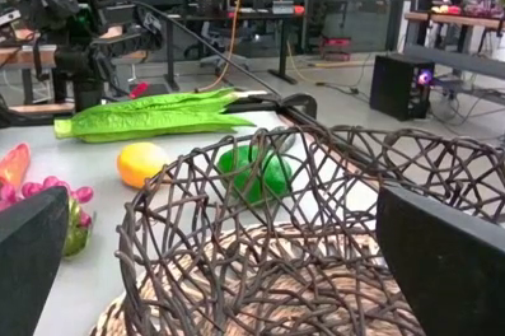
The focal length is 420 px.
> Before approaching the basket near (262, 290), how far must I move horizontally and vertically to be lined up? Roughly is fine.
I'd say 5 cm right and 18 cm down.
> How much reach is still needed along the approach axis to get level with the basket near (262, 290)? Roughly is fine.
I'd say 17 cm.
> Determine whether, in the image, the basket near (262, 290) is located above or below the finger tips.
In the image, the basket near (262, 290) is below the finger tips.
